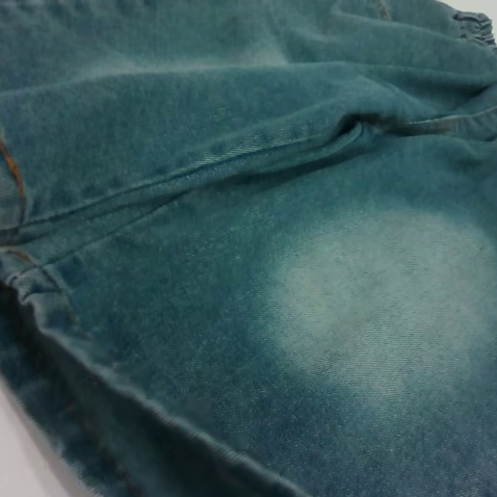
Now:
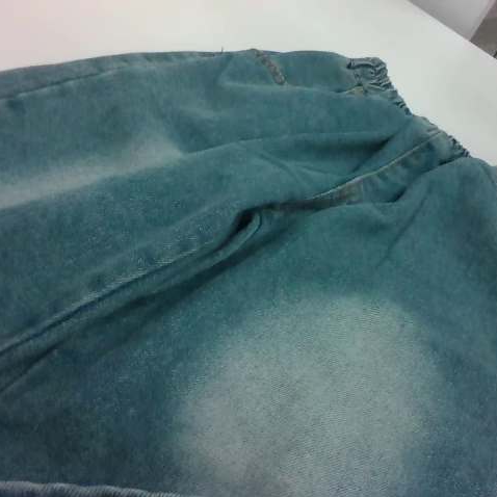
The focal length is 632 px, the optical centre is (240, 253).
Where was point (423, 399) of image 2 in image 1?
[493, 312]
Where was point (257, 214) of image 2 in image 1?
[359, 124]
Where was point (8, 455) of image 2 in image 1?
[136, 269]
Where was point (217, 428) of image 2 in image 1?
[307, 292]
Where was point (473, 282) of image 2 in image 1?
out of view
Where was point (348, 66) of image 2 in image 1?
[455, 16]
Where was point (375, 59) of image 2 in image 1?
[482, 15]
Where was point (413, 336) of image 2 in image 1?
[490, 259]
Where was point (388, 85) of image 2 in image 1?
[491, 42]
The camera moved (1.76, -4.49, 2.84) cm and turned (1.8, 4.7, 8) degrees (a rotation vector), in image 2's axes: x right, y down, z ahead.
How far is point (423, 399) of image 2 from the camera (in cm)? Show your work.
Same point in image 1: (493, 312)
Lens distortion: small
Without the rotation = (493, 312) rotated by (-1.8, -4.7, -8) degrees = (442, 299)
Disparity in y = 299 − 399 = -100 px
Pixels from centre = 299 − 253 = 46 px
Depth = (focal length × move down − pixels from centre × move ahead) ÷ disparity = (632 × (-4.49) − 46 × 2.84) ÷ (-100) = (-2837.68 − 130.64) ÷ (-100) = -2968.32 ÷ (-100) = 29.7 cm
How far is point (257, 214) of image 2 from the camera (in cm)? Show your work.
Same point in image 1: (359, 124)
Lens distortion: small
Without the rotation = (359, 124) rotated by (-1.8, -4.7, -8) degrees = (288, 134)
Disparity in y = 134 − 214 = -80 px
Pixels from centre = 134 − 253 = -119 px
Depth = (focal length × move down − pixels from centre × move ahead) ÷ disparity = (632 × (-4.49) − (-119) × 2.84) ÷ (-80) = (-2837.68 − (-337.96)) ÷ (-80) = -2499.72 ÷ (-80) = 31.2 cm
